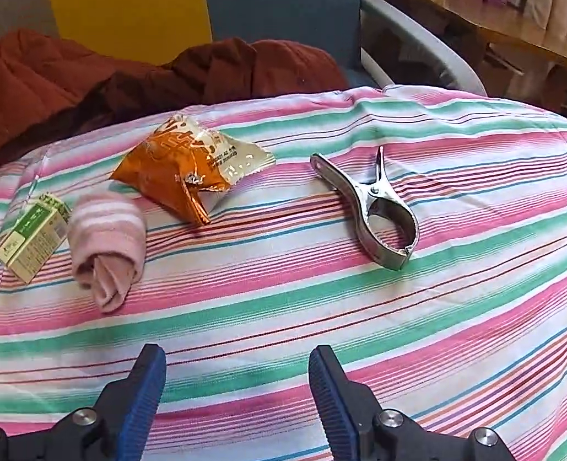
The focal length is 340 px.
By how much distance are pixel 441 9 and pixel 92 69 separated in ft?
2.506

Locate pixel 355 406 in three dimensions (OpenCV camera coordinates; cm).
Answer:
(2.1, 4.6, 8.1)

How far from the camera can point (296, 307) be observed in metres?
0.207

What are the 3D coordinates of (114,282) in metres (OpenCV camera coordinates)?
(-0.105, 0.031, 0.191)

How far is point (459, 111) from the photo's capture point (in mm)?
338

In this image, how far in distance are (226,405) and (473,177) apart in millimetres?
279

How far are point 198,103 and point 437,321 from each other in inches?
13.26

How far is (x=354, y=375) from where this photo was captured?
0.179 meters

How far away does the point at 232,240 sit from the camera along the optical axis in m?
0.237

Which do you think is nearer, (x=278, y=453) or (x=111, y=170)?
(x=278, y=453)

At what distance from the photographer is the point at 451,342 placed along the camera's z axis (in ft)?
0.622

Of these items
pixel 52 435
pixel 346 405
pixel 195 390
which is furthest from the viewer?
pixel 195 390

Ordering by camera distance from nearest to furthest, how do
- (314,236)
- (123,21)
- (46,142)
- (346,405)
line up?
(346,405)
(314,236)
(46,142)
(123,21)

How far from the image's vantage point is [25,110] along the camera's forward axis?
298 millimetres

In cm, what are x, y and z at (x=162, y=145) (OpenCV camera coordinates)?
(-8.2, -6.0, 22.0)

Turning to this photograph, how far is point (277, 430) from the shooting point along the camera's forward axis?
0.523 feet

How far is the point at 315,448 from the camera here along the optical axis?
153mm

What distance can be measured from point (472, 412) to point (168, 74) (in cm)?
45.4

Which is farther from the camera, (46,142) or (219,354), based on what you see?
(46,142)

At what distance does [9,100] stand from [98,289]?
307mm

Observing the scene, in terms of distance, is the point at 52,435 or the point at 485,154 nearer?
the point at 52,435

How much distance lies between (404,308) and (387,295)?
0.046 feet

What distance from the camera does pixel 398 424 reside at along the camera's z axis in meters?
0.072
